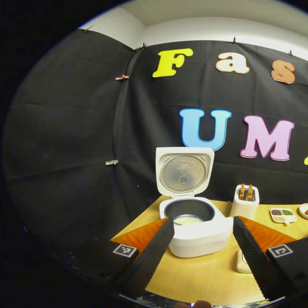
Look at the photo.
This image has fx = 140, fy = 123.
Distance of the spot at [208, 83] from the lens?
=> 72.9 centimetres
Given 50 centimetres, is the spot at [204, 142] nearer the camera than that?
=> No
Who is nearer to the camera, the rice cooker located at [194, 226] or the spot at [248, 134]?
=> The rice cooker located at [194, 226]
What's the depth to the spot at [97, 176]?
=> 92.0 centimetres
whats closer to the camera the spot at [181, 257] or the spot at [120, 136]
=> The spot at [181, 257]
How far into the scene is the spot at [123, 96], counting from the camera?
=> 98.1 centimetres
